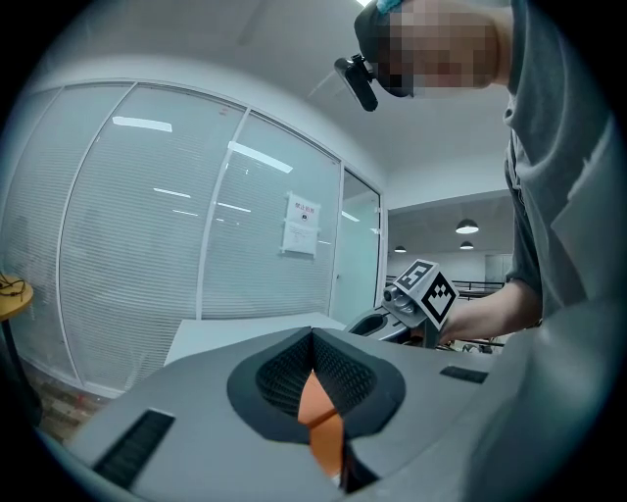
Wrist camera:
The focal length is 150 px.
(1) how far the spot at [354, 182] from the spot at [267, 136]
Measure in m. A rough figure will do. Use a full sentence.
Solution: The estimated distance from the spot at [267, 136] to the spot at [354, 182] is 1.15 m.
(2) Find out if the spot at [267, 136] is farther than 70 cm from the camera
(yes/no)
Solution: yes
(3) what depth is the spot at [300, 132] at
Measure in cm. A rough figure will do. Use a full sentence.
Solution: The spot at [300, 132] lies at roughly 118 cm from the camera.
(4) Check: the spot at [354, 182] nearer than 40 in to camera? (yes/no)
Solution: no
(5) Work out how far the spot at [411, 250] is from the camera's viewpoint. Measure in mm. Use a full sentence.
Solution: From the viewpoint of this photo, the spot at [411, 250] is 5324 mm away.
